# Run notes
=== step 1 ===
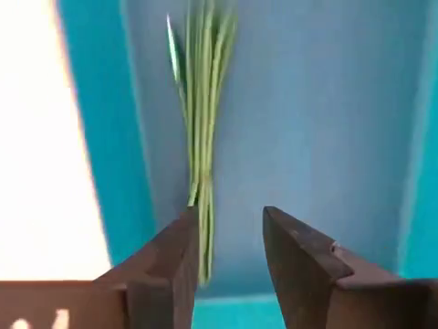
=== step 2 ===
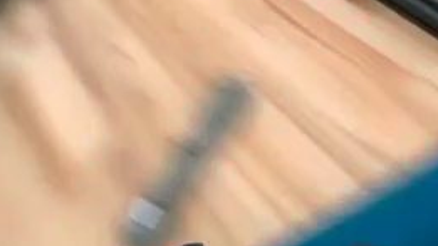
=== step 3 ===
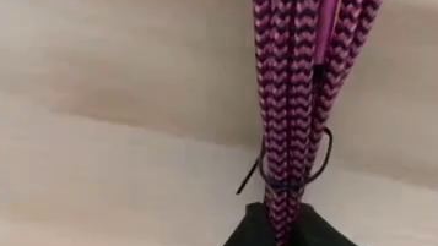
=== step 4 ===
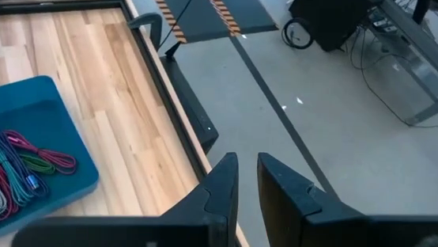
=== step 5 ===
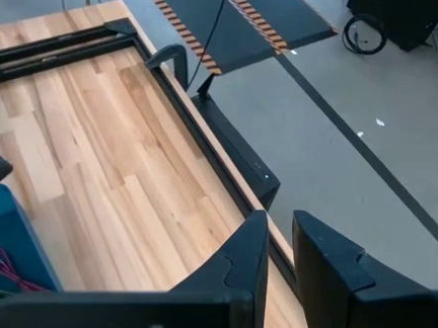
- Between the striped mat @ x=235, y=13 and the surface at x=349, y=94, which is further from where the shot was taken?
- the striped mat @ x=235, y=13
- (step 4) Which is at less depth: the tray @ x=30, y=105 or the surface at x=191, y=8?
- the tray @ x=30, y=105
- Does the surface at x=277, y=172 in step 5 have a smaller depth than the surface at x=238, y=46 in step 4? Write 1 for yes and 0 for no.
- 1
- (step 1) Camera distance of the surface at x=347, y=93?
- 7.4 in
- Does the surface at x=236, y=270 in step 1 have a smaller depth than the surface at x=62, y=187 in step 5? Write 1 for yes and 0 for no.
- 1
